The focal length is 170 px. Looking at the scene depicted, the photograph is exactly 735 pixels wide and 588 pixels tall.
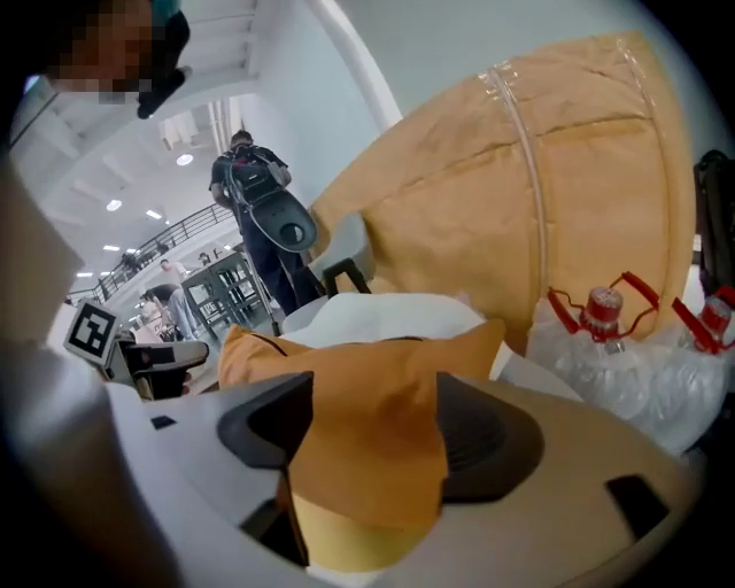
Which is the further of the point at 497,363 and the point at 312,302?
the point at 312,302

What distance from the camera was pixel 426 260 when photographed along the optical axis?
2.097 ft

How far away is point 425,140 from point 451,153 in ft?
0.307

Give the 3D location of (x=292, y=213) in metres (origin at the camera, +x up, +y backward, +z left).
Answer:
(0.500, -1.027, 0.506)

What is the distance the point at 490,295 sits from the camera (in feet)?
1.622

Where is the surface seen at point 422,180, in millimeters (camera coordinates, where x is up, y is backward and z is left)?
(347, -488, -168)

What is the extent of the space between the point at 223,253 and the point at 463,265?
2.338 metres

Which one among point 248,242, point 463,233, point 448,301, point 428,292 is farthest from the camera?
point 248,242

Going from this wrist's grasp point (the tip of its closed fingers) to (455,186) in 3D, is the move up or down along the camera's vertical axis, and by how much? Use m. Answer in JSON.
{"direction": "up", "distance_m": 0.346}

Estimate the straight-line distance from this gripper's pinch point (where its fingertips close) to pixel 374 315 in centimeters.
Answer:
24.0

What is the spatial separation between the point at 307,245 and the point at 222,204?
69.2 centimetres

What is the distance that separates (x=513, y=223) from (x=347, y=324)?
0.485 meters

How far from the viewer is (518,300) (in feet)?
1.388

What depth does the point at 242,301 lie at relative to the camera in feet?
6.022

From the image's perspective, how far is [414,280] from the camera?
0.749m

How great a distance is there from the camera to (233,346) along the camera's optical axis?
29.1 centimetres

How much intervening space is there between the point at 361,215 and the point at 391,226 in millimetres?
191

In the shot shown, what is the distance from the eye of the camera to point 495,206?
36.7 centimetres

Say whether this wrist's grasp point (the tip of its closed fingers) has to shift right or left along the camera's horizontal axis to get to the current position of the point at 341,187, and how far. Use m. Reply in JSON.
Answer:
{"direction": "left", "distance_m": 0.135}

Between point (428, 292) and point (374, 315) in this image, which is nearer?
point (374, 315)

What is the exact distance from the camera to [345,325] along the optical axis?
1.231ft

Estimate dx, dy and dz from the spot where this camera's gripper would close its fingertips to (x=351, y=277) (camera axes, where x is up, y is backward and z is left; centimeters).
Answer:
(9.4, -47.7, 5.3)

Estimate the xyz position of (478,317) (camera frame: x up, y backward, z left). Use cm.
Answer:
(-4.4, -23.9, -16.7)

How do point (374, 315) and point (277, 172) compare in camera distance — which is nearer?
point (374, 315)

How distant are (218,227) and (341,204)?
5.396 m

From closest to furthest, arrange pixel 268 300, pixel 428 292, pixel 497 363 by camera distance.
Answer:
1. pixel 497 363
2. pixel 428 292
3. pixel 268 300

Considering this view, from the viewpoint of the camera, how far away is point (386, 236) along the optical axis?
2.432ft
